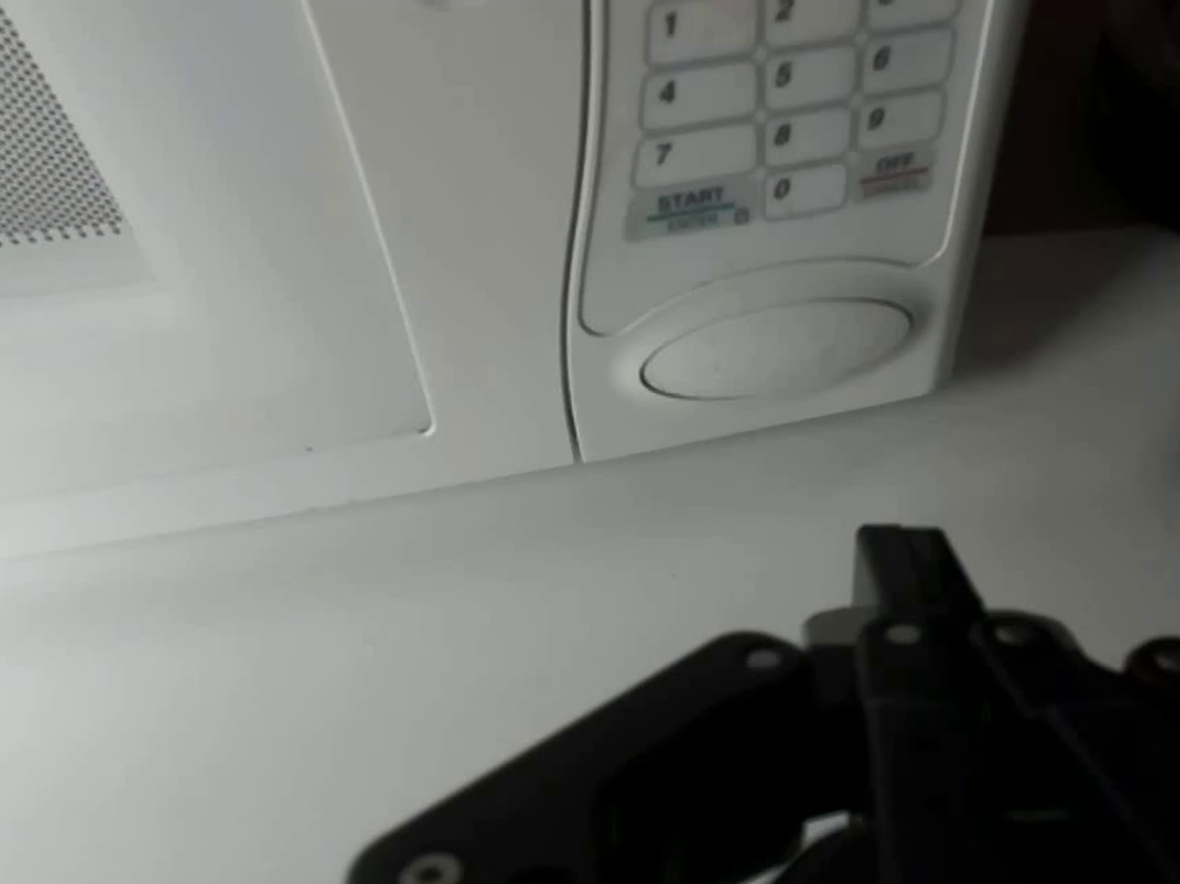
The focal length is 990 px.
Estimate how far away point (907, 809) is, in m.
0.088
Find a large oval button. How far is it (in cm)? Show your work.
Position in the image: (781, 351)
Edge pixels: (642, 371), (907, 333)
Apparent size = √((907 − 642)² + (371 − 333)²) = 268 px
Real size ≈ 6.3 cm
Depth = focal length × real size ÷ apparent size = 990 × 6.3 ÷ 268 = 23.3 cm
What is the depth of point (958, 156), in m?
0.201
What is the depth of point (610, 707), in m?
0.111
